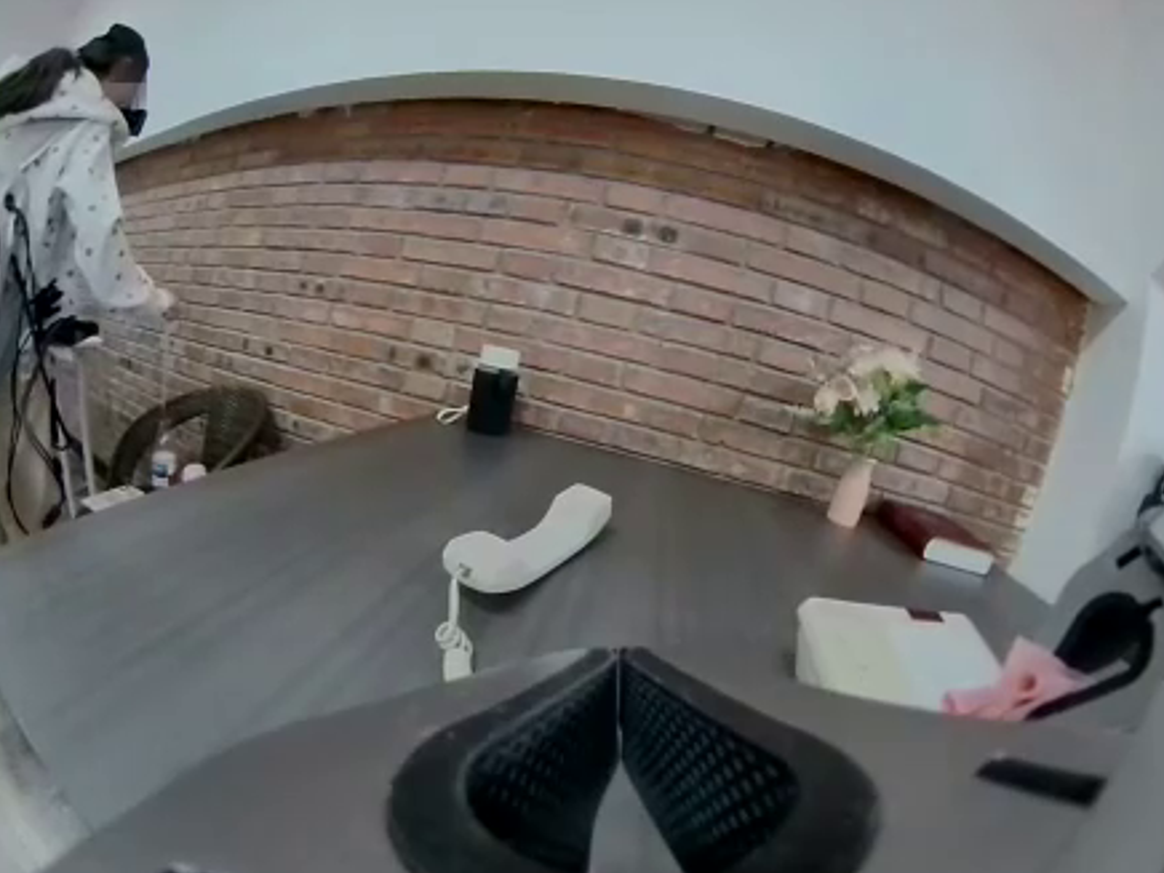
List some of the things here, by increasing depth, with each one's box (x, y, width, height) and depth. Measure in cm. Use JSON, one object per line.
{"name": "white box", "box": [796, 598, 205, 112], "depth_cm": 20.5}
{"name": "white telephone handset", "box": [435, 486, 176, 195], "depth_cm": 25.6}
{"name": "dark red book", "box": [876, 499, 117, 78], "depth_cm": 57.1}
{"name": "white flower bouquet", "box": [804, 347, 133, 112], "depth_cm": 57.5}
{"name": "pink vase", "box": [828, 459, 45, 70], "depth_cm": 66.5}

